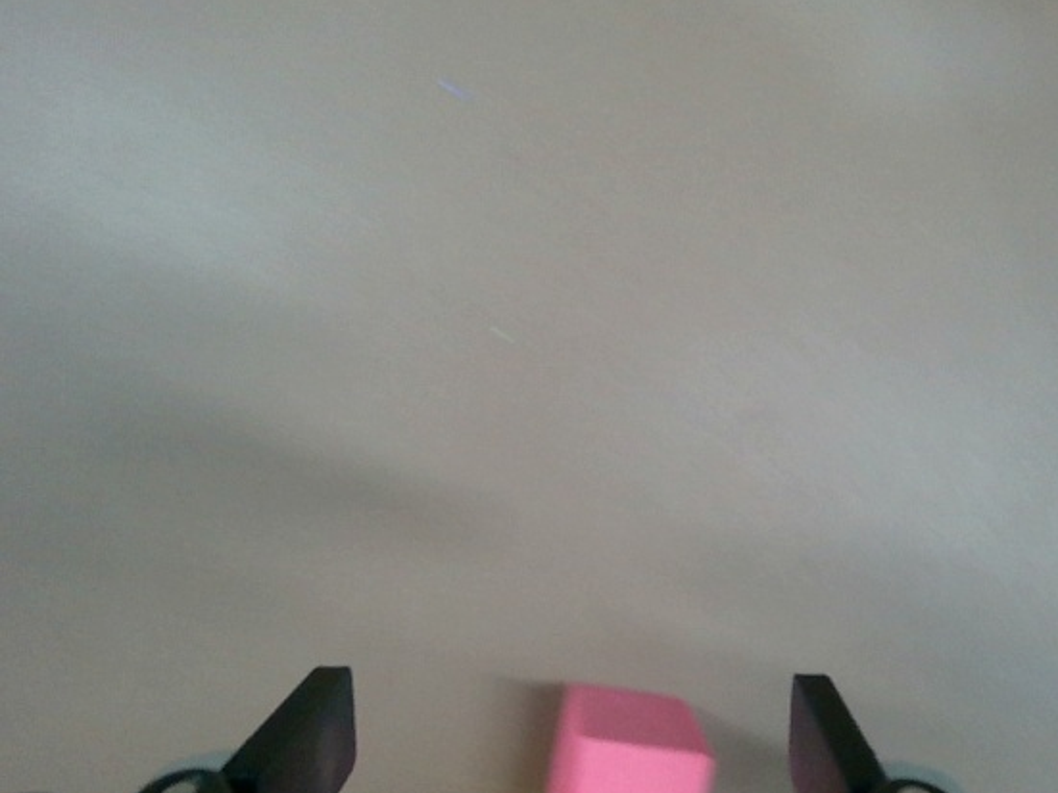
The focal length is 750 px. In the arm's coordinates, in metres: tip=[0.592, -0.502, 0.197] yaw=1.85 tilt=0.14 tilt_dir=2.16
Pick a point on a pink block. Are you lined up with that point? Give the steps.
Pink block: pixel (634, 759)
Spot straight below the gripper: (546, 539)
Error right in the picture ≈ 0.033 m
Error up in the picture ≈ -0.083 m
Picture right, in the arm's axes = (cos(yaw), sin(yaw)) = (cos(1.85), sin(1.85)) = (-0.276, 0.961)
Picture up, in the arm's axes = (-sin(yaw), cos(yaw)) = (-0.961, -0.276)
Move = error right × picture right + error up × picture up = 0.033 × (-0.276, 0.961) + (-0.083) × (-0.961, -0.276) = (0.071, 0.055) m
New position = tip + move = (0.592, -0.502) + (0.071, 0.055) = (0.663, -0.447) m
Length of the move = √(0.071² + 0.055²) = 0.090 m
Lined up (within 0.02 m)? 0.090 ≥ 0.02, so no
